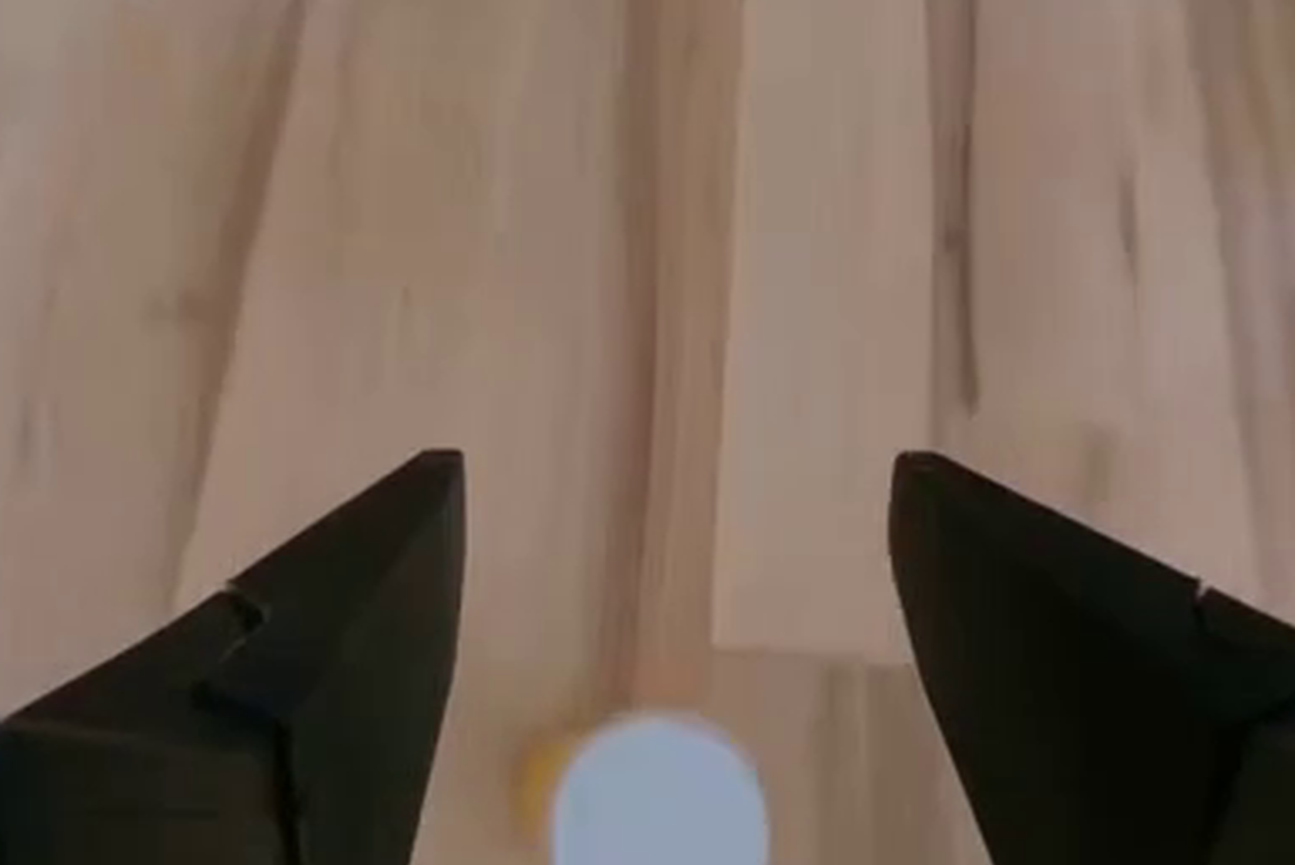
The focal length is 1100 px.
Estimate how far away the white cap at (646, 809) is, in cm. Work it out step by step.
Actual size ~ 2.5 cm
Endpoints: (553, 809), (765, 809)
Size in pixels = 765 - 553 = 212 px
Depth = focal length * actual size / size in pixels = 1100 * 2.5 / 212 = 13.0 cm
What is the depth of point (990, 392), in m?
0.22
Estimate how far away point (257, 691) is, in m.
0.06
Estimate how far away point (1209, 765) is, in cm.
6.1
